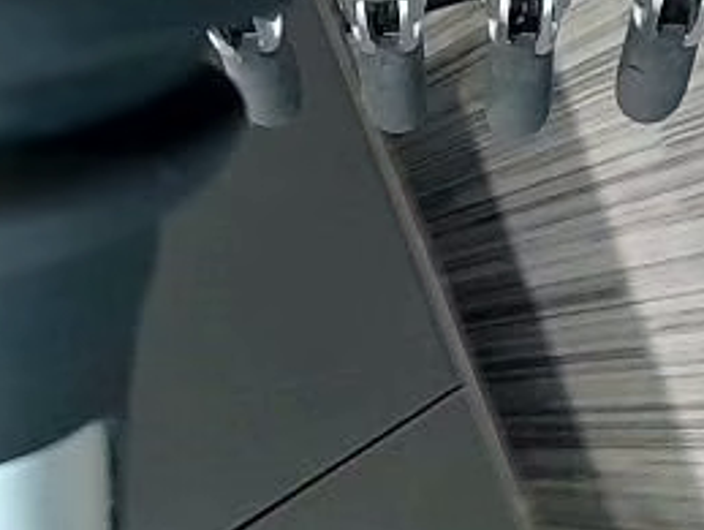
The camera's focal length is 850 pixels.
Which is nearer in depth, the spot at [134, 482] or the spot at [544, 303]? The spot at [134, 482]
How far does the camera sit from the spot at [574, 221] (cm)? 84.3 centimeters
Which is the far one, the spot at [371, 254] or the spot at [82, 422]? The spot at [371, 254]
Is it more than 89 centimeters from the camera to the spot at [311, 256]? Nope
